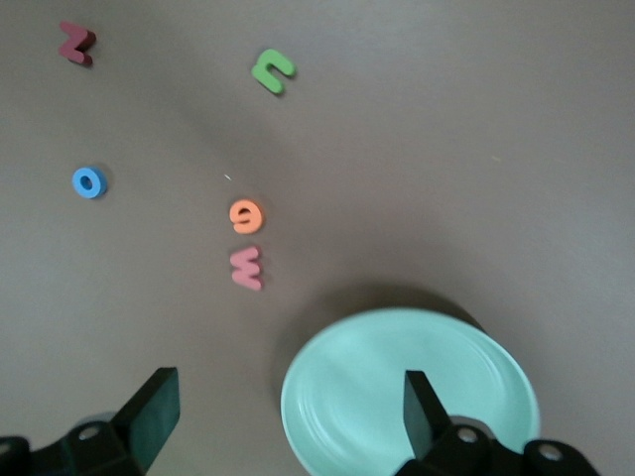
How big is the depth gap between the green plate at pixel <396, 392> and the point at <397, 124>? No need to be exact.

Around 5 centimeters deeper.

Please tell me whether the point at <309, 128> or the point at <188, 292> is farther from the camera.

The point at <188, 292> is further.

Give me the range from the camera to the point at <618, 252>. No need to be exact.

That's 27 centimeters.

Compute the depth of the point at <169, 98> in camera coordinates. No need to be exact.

It's about 29 centimeters away.

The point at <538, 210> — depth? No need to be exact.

It's roughly 27 centimeters from the lens.

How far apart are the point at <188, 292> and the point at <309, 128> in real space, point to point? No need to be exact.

approx 17 centimeters

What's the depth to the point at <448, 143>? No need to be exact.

26 centimeters.

